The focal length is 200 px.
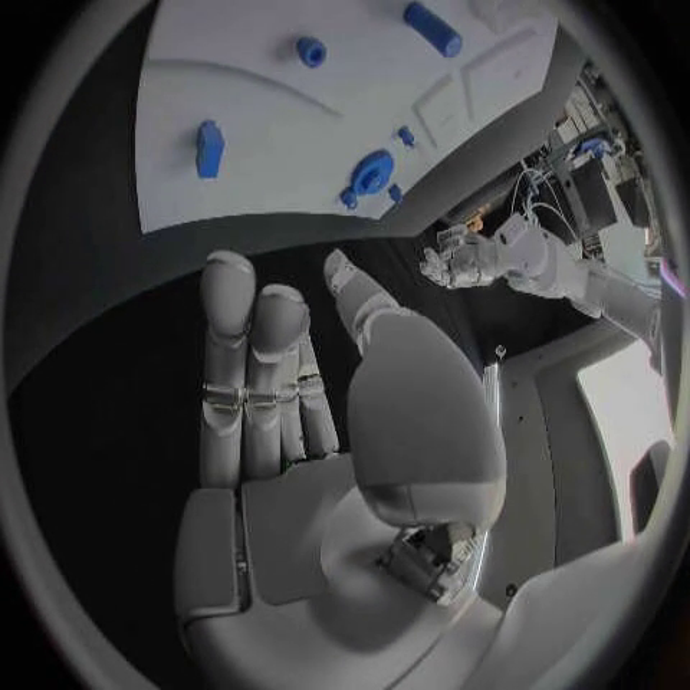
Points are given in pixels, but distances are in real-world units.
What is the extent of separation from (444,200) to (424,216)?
0.08m

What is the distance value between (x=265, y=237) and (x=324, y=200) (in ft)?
0.29

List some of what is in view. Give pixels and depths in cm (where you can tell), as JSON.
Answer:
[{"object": "white task board", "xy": [275, 137], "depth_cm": 11.4}, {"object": "blue cylinder", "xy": [433, 26]}, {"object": "blue gear", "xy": [371, 168], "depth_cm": 19.4}]

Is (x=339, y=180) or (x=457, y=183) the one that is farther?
(x=457, y=183)

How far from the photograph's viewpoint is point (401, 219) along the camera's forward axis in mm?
461

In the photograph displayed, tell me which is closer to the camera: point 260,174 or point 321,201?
point 260,174

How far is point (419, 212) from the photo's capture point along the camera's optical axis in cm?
46.7

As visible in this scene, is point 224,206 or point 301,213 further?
point 301,213

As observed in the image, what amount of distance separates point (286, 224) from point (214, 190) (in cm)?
12.4

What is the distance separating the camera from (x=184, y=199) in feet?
0.36

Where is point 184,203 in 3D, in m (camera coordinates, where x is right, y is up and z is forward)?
(-0.128, 0.094, 0.114)

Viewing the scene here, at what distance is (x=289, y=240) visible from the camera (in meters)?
0.28

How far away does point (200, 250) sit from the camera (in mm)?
177

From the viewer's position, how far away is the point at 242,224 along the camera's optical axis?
7.44 inches

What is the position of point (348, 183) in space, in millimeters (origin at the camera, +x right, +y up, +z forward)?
(12, 167, 218)

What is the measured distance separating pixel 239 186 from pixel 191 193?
1.68 inches

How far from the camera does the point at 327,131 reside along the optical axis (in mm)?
131

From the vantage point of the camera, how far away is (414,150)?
0.20 meters
